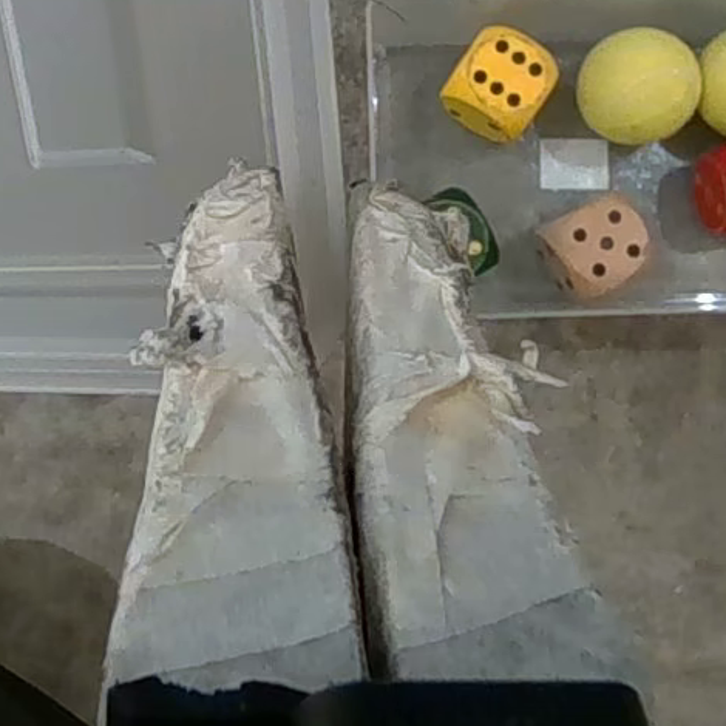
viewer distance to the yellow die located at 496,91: 22.5 inches.
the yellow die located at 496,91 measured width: 2.0 inches.
